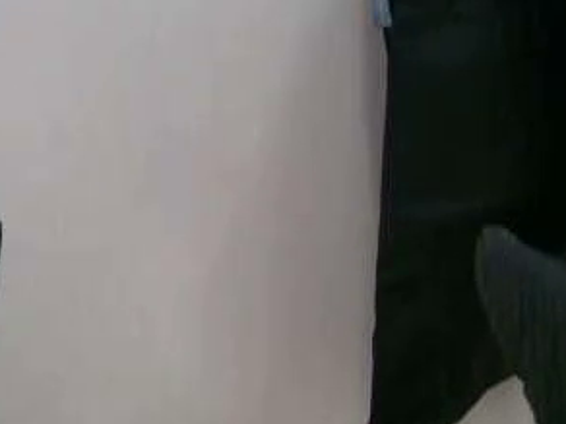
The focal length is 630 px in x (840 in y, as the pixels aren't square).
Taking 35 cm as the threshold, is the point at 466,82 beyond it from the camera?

Yes

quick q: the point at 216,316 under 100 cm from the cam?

Yes

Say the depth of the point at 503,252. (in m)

0.124 m

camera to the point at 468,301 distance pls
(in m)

0.490 m

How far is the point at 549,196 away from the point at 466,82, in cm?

11.1 cm

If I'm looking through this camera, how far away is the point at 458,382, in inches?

20.2 in

